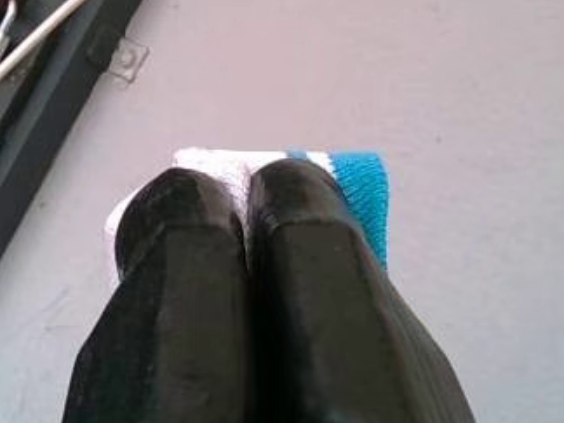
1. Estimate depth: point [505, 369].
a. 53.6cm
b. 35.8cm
a. 53.6cm
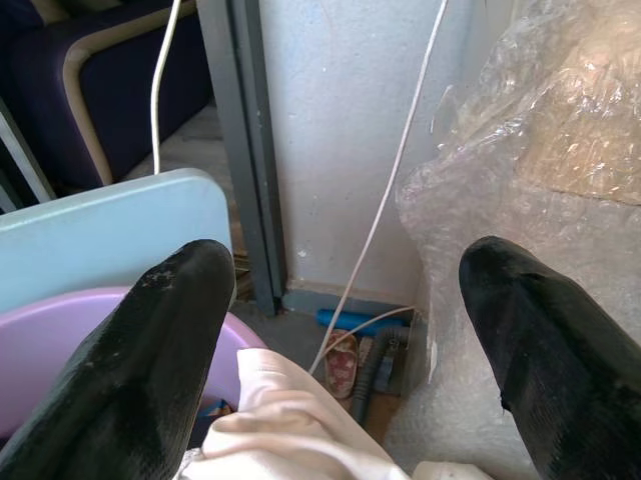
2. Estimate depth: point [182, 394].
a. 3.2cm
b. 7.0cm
b. 7.0cm
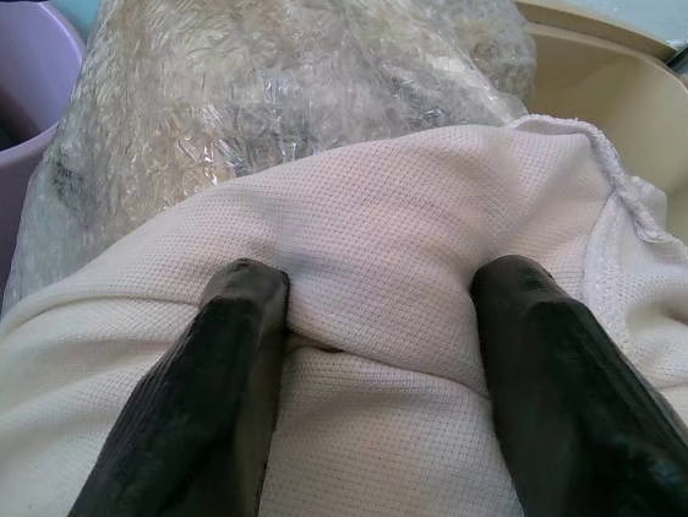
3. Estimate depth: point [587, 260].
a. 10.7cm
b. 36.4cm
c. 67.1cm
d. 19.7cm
a. 10.7cm
